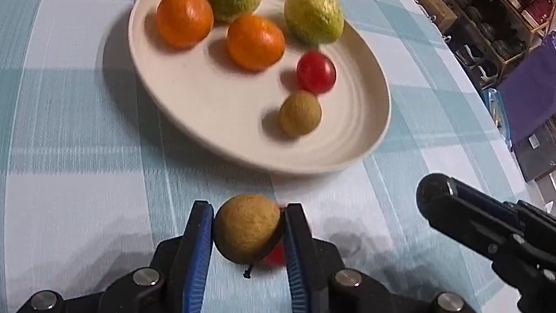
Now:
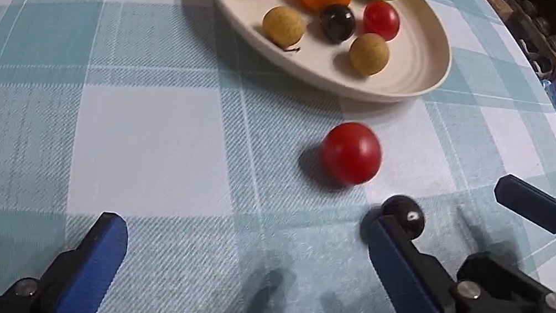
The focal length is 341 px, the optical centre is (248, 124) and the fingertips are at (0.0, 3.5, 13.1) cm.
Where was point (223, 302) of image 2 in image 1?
out of view
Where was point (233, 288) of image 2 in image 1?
out of view
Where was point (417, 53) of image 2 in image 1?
[355, 101]
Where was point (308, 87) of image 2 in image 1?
[235, 164]
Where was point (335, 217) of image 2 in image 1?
[267, 297]
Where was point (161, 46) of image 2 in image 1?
[82, 121]
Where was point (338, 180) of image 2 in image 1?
[269, 261]
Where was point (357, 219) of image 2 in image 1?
[290, 296]
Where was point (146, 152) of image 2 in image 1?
[74, 246]
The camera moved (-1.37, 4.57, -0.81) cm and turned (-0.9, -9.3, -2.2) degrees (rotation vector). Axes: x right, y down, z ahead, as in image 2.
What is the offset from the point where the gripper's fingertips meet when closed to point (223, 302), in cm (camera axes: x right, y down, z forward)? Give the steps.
Match in image 1: out of view, so can't triangulate
Depth ≈ 14.9 cm
Right of the camera ≈ -1.2 cm
Down from the camera ≈ 8.6 cm
From the fingertips = (right, down, depth) - fingertips = (-1.2, 8.6, 14.9) - (0.0, 3.5, 13.1) = (-1.2, 5.1, 1.8) cm
Would closing now pinch that exact spot? no
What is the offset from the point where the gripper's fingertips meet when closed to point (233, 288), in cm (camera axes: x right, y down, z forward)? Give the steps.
Match in image 1: out of view, so can't triangulate
Depth ≈ 15.3 cm
Right of the camera ≈ -0.7 cm
Down from the camera ≈ 8.0 cm
From the fingertips = (right, down, depth) - fingertips = (-0.7, 8.0, 15.3) - (0.0, 3.5, 13.1) = (-0.7, 4.5, 2.2) cm
Would closing now pinch that exact spot? no
